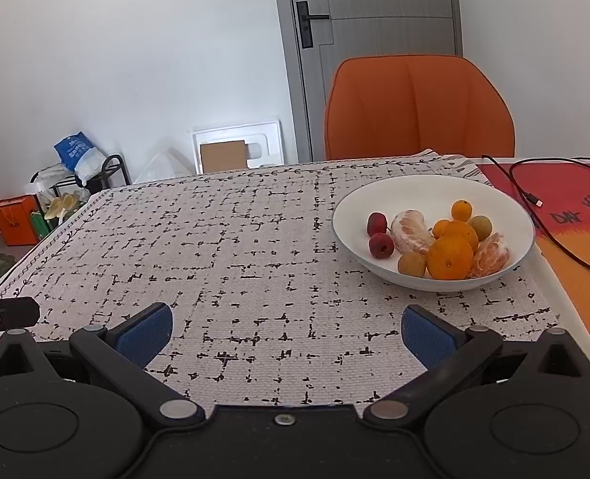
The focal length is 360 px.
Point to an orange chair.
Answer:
(419, 110)

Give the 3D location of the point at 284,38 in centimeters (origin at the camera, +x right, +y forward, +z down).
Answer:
(-4.5, 150.9, -94.7)

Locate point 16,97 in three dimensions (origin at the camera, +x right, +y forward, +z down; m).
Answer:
(-1.794, 1.659, -0.890)

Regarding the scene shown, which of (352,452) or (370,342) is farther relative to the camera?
(370,342)

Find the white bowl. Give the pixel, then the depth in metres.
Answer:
[433,191], 0.402 metres

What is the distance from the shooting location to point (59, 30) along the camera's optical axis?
4.807ft

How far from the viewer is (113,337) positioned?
0.290 feet

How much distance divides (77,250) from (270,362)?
13.70 inches

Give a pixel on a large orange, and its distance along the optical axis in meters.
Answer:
(450, 257), 0.275 meters

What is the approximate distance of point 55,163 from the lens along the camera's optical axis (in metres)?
1.90

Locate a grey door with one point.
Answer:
(371,23)

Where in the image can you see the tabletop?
[227,259]

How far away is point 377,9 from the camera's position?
1.41m

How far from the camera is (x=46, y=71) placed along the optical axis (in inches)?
62.60

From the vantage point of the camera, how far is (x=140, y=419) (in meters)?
0.05

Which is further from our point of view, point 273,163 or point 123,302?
point 273,163

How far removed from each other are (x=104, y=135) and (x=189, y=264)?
1.85 metres

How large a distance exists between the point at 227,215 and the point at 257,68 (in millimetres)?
1398

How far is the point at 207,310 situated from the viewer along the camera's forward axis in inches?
12.38

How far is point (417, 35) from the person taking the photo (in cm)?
145.5

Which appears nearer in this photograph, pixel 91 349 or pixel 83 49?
pixel 91 349

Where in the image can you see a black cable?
(549, 234)

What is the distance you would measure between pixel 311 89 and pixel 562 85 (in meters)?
1.16
